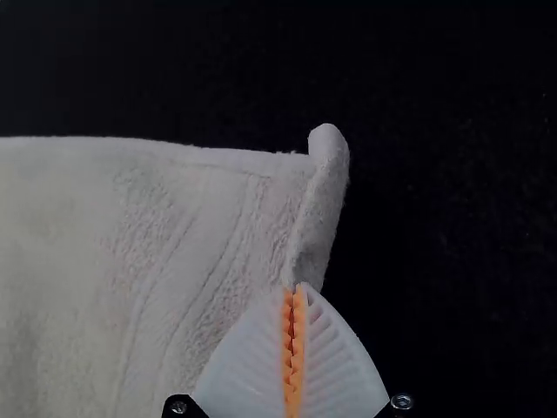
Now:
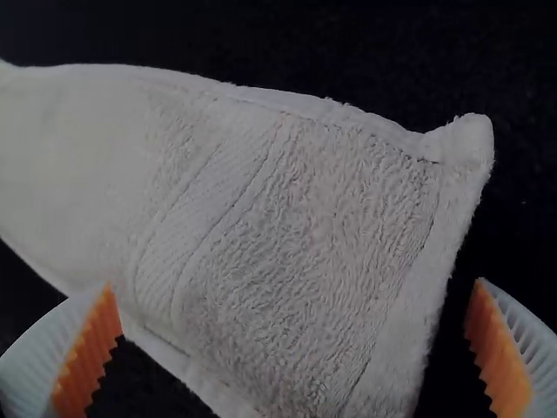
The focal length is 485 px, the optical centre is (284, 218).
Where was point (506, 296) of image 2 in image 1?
on the gripper
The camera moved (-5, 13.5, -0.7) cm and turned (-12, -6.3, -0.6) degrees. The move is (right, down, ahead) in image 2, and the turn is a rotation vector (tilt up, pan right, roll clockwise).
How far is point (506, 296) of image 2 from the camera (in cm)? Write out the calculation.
In image 1: it moves with the camera, so can't triangulate
Depth by eye ~ 10.6 cm
